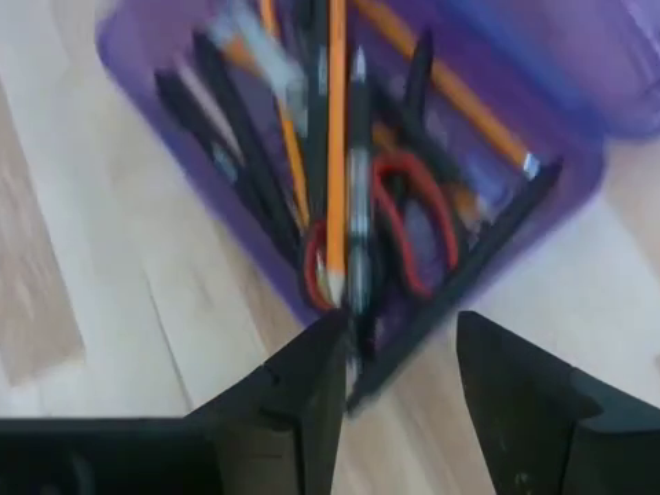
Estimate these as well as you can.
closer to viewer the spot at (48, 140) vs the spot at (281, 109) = the spot at (281, 109)
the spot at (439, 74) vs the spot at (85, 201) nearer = the spot at (439, 74)
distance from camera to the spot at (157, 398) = 9 inches
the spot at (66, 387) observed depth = 9 inches
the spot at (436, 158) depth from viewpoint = 8 inches
